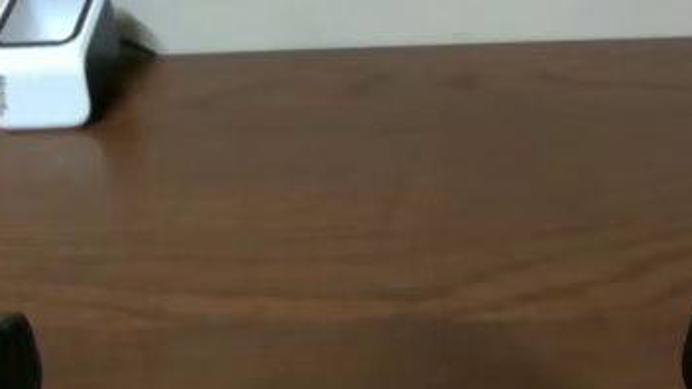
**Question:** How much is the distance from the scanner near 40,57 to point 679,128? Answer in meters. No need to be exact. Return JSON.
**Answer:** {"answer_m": 0.47}

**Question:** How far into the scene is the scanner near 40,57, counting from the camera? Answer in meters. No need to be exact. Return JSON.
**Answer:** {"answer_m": 0.47}

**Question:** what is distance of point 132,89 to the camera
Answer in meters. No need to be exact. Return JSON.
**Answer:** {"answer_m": 0.55}

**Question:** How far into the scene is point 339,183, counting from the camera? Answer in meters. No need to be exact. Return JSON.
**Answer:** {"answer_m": 0.42}

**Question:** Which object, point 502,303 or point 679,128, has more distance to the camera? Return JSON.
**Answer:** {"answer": "point 679,128"}

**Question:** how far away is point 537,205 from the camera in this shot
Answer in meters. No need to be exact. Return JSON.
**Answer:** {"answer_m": 0.39}

